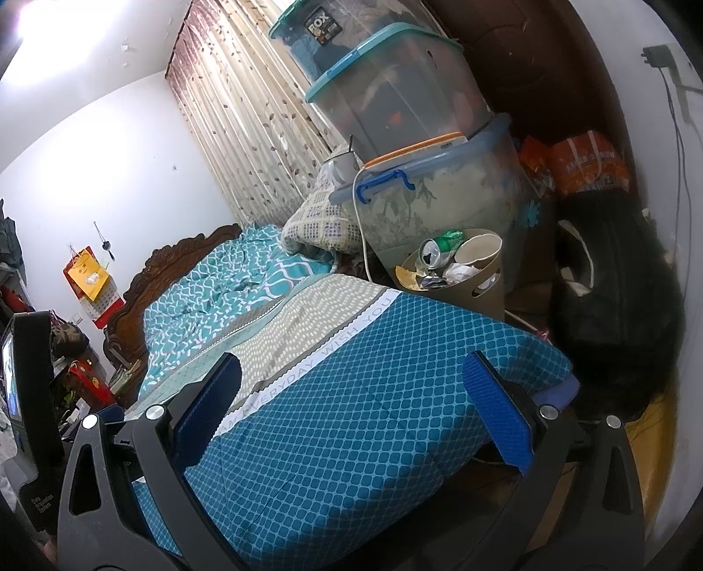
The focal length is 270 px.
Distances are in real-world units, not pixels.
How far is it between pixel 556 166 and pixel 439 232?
0.762 meters

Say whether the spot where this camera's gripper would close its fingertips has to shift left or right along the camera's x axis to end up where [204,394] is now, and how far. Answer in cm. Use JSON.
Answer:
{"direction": "left", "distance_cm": 5.4}

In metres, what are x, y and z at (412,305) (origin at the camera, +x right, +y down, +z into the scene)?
(0.090, 0.034, 0.393)

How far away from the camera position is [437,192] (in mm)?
532

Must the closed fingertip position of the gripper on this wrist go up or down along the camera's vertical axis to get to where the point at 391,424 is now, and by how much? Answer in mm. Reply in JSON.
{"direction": "down", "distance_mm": 102}

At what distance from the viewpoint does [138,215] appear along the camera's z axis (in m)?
1.853

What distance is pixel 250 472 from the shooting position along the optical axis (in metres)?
0.251

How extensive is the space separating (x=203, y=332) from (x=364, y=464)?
3.375ft

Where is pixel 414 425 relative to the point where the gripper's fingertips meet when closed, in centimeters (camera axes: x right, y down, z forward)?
(5.8, 9.7, 9.6)

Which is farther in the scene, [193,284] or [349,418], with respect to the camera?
[193,284]

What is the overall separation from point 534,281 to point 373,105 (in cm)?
59.1

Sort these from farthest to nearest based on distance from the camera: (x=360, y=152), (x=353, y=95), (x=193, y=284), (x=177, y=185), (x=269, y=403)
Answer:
1. (x=177, y=185)
2. (x=193, y=284)
3. (x=360, y=152)
4. (x=353, y=95)
5. (x=269, y=403)

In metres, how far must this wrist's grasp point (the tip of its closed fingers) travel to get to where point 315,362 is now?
0.290

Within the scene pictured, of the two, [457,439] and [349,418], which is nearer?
[457,439]

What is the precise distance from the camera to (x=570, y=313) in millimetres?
458

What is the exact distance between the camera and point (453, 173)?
488 millimetres

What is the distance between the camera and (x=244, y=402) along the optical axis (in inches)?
15.08

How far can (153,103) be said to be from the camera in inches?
71.19

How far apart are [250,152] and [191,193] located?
2.869ft

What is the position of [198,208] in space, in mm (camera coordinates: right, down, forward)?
(-1479, -718, 2260)

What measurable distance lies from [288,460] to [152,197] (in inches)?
104.45

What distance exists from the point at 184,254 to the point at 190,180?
2.490 ft

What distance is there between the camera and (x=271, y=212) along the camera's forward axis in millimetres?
2151

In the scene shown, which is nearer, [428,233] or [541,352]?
[541,352]

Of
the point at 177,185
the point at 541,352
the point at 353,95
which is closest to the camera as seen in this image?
the point at 541,352

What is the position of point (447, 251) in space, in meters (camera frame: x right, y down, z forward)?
(0.166, -0.054, 0.449)

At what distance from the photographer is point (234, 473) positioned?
0.255 m
